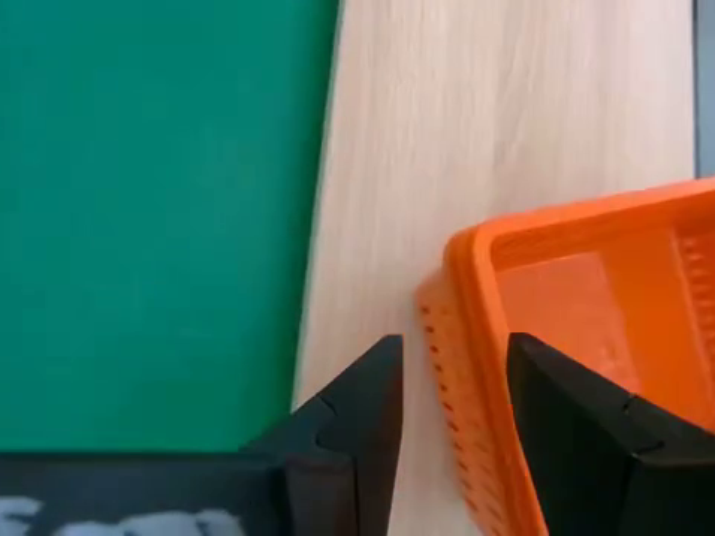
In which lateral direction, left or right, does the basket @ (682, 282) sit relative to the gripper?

For the basket @ (682, 282), it's right.

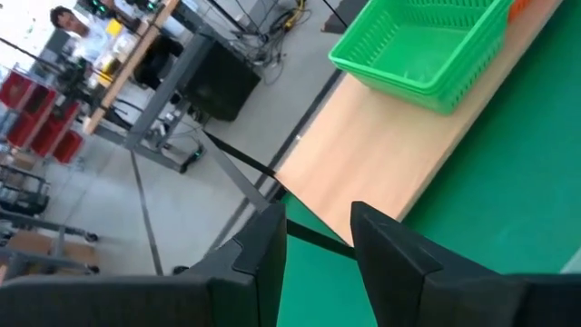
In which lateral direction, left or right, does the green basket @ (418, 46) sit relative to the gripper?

For the green basket @ (418, 46), it's right.

